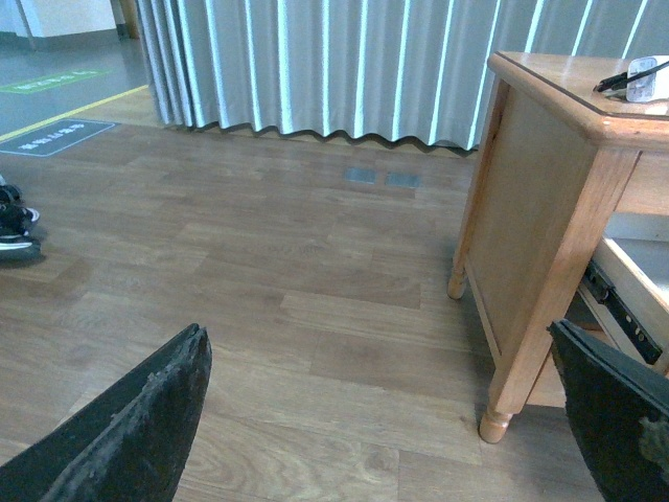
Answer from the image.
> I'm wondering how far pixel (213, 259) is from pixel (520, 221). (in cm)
The real-world distance between pixel (520, 221) and pixel (213, 259) is approximately 81.8 cm.
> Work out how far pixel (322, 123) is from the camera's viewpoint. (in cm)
The distance between the lens and pixel (322, 123) is 201.6 cm.
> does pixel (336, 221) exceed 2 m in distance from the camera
No.
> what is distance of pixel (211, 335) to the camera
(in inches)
From the viewpoint of this photo, pixel (211, 335) is 35.1 in away.
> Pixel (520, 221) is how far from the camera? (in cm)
Seen from the camera, pixel (520, 221) lies at a depth of 59.1 cm.
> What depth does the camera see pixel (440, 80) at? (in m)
Looking through the camera, pixel (440, 80) is about 1.857 m away.
